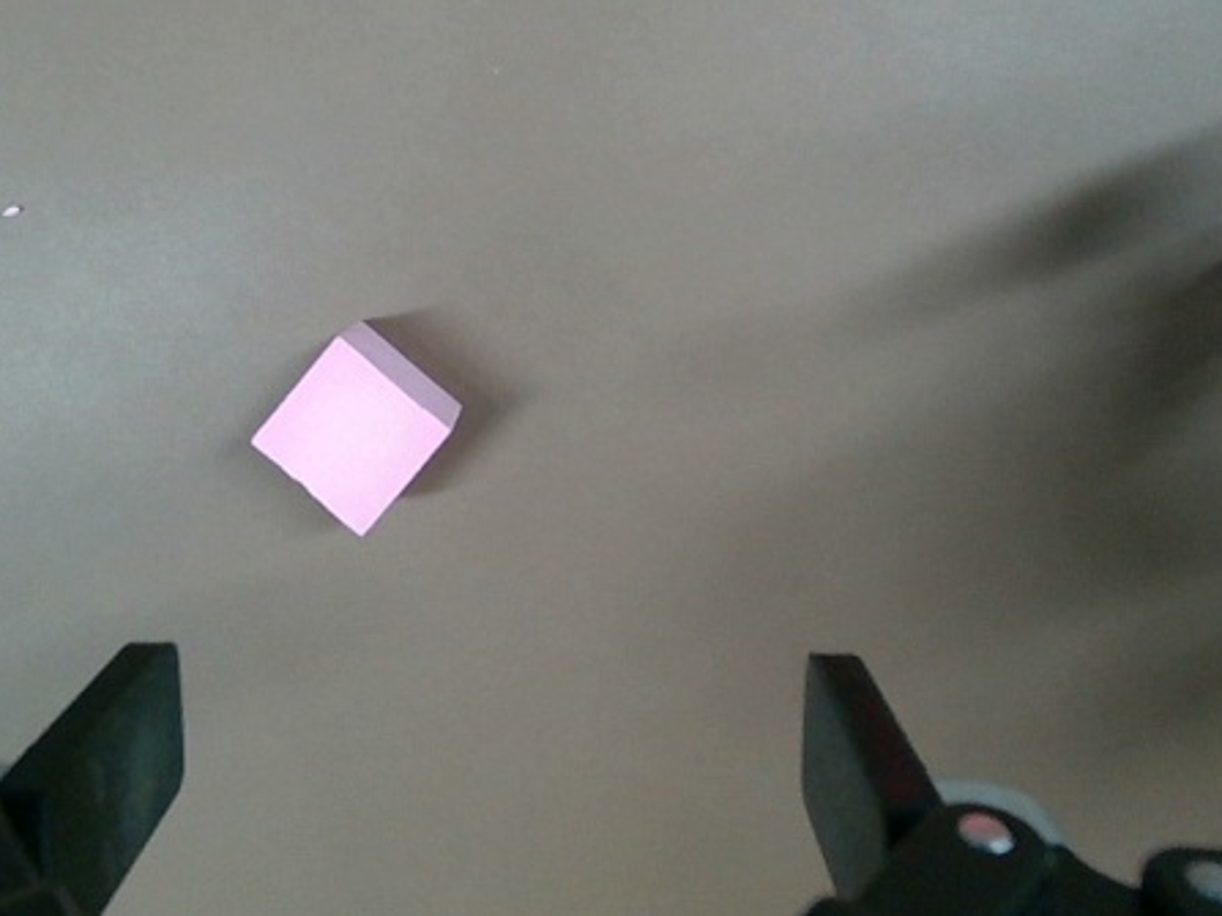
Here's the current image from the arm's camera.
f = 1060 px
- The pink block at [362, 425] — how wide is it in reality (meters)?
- 0.060 m
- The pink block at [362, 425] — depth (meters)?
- 0.442 m
